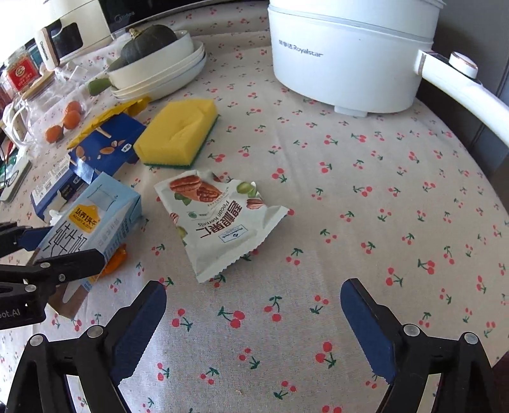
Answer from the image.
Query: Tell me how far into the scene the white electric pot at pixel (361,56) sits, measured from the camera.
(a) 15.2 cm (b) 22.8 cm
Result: a
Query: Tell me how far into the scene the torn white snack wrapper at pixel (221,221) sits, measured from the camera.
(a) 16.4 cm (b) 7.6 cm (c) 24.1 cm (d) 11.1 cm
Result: a
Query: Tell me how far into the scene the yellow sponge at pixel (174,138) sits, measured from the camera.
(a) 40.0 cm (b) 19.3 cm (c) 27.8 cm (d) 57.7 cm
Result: b
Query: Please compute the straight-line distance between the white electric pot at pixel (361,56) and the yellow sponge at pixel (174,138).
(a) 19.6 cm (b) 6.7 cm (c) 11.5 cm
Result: a
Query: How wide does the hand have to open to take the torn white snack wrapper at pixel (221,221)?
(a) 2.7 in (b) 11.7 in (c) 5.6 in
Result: a
